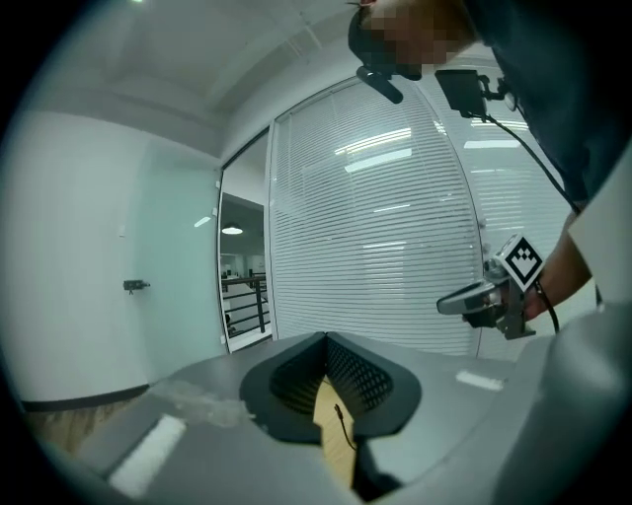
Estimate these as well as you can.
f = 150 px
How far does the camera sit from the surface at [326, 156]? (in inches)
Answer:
Around 30.3 inches.
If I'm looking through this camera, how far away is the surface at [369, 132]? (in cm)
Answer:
Depth: 64.0 centimetres.
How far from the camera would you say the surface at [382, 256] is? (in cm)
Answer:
Estimated at 62.1 centimetres.
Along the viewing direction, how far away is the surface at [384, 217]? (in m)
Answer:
The surface at [384, 217] sits about 0.619 metres away.
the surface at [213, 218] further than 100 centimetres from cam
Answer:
Yes
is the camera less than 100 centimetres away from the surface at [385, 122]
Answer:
Yes
